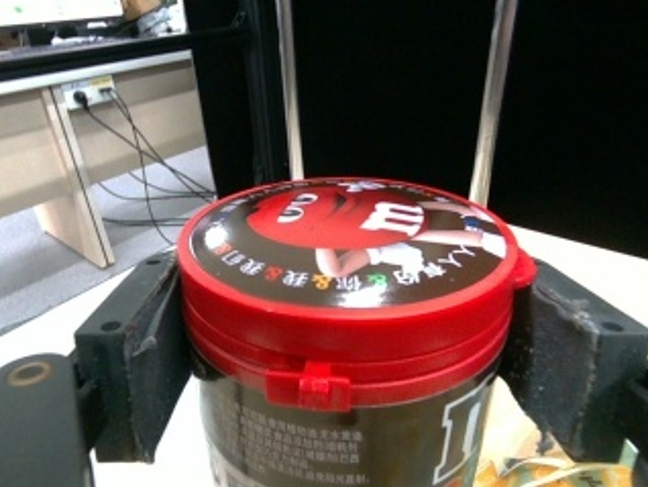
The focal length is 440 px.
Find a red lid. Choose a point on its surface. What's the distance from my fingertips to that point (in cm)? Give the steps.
Where the fingertips would meet: at (339, 274), depth ≈ 11.4 cm
Red lid: at (353, 276), depth ≈ 7.2 cm
Ahead = object depth − fingertip depth = 7.2 − 11.4 = -4.2 cm
Right of the fingertips ≈ -0.1 cm
Down from the fingertips ≈ -0.2 cm
Straight-line distance = √(ahead² + right² + down²) = √((-4.2)² + (-0.1)² + (-0.2)²) = 4.2 cm
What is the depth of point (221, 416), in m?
0.08
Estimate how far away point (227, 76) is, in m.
1.31
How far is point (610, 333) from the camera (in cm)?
6.6
